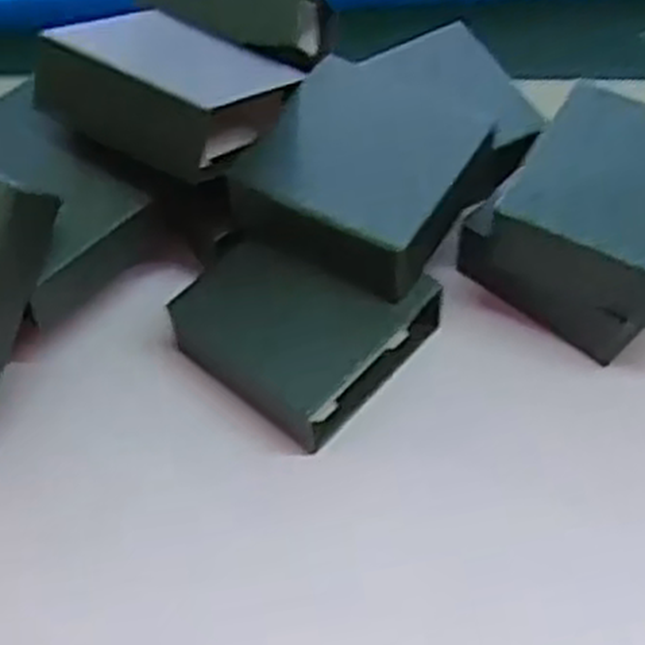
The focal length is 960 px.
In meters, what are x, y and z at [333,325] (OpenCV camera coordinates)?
(0.005, 0.002, 0.431)

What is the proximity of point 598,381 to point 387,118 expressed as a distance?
0.155 m

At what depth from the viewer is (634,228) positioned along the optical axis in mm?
405

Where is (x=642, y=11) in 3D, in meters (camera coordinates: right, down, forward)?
(0.199, -0.192, 0.605)

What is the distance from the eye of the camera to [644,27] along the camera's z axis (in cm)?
60.7

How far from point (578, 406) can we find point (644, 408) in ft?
0.094

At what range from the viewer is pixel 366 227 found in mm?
416

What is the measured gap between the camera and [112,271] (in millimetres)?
483

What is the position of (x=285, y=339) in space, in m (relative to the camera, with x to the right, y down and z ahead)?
(-0.017, 0.008, 0.435)

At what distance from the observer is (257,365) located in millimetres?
435

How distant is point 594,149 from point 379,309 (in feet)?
0.386

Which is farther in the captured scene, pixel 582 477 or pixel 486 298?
pixel 486 298

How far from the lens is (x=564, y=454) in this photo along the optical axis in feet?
1.413

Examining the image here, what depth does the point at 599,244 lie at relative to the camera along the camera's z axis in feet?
1.314

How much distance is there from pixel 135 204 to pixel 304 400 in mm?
119

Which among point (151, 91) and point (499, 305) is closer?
point (151, 91)

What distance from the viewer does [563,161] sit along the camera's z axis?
423 mm

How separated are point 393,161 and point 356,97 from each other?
0.146 ft

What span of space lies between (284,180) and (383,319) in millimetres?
76

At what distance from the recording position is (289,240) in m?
0.444
